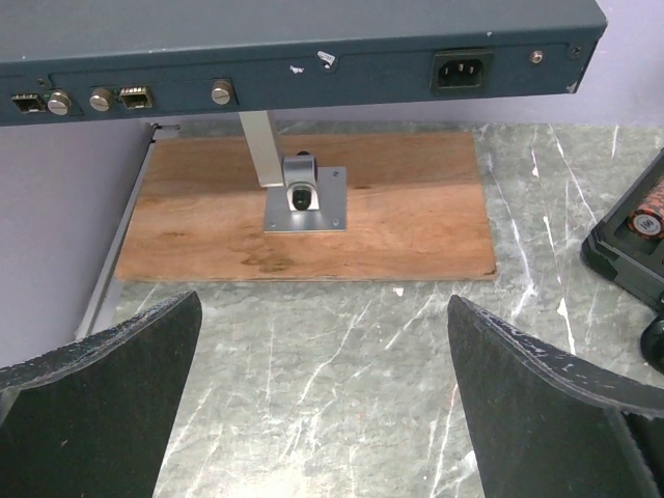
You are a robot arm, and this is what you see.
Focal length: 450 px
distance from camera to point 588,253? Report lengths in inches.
19.1
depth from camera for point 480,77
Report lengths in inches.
9.7
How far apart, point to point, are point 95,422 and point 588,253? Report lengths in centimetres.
51.6
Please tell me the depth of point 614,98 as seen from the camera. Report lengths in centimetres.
58.3
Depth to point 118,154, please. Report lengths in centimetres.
62.0
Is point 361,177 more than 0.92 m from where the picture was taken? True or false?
False
